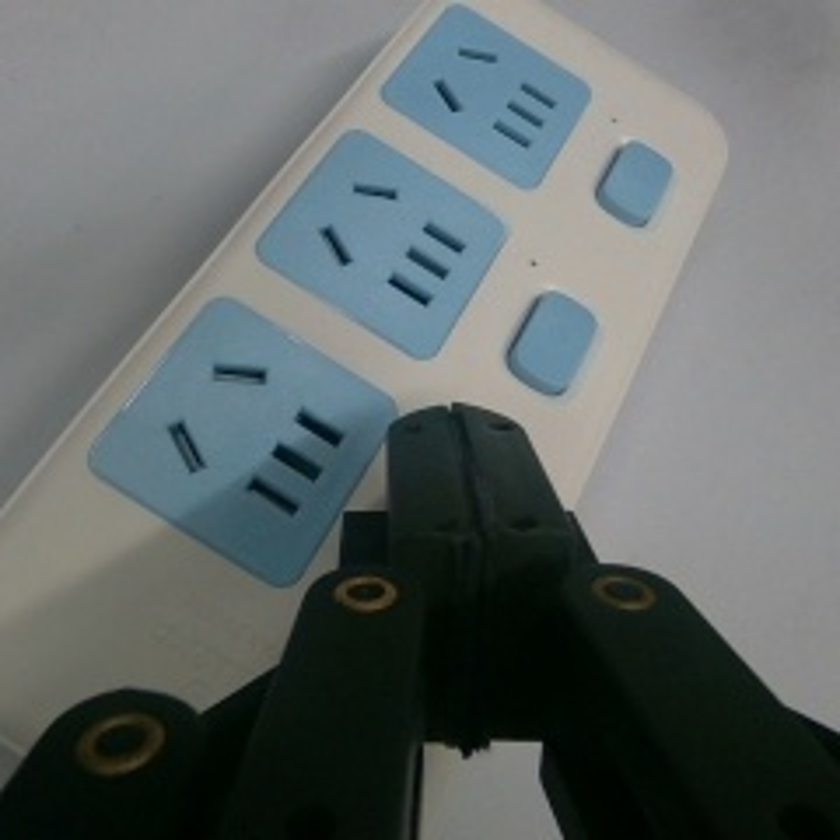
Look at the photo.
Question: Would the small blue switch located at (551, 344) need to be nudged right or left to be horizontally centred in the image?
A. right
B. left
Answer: B.

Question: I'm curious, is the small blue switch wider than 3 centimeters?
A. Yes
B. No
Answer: B.

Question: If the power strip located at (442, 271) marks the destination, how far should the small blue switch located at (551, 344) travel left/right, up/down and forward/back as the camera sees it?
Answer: Left by 1.8 centimeters, up by 1.3 centimeters, forward by 0.1 centimeters.

